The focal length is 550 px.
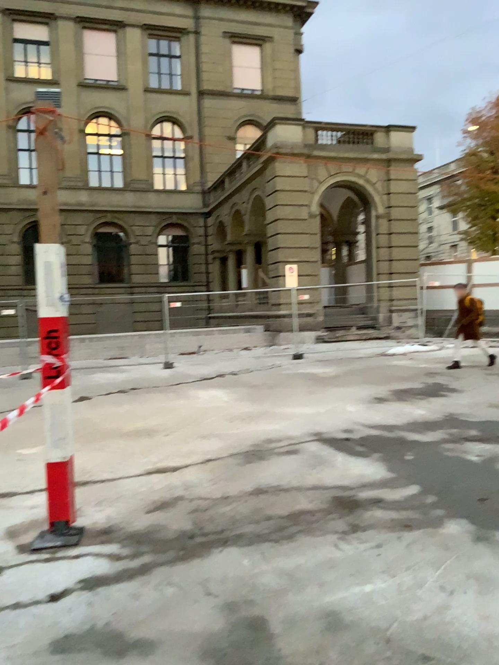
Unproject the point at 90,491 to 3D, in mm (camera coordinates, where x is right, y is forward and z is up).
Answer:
(-1323, 4641, -1393)

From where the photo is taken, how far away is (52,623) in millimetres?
2682

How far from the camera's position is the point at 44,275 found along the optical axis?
3764mm

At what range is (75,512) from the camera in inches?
165

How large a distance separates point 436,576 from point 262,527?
1.20 metres

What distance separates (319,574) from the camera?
118 inches

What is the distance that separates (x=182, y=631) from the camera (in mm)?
2549

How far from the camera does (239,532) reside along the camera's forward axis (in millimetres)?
3627

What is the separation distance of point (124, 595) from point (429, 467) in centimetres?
278

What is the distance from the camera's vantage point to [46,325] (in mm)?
3816

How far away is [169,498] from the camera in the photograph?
4.37 m

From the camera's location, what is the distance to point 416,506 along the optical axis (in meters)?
3.87

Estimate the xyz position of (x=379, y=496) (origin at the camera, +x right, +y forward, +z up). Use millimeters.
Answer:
(974, 4105, -1271)

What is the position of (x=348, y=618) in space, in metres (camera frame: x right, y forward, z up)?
(0.46, 2.56, -1.36)
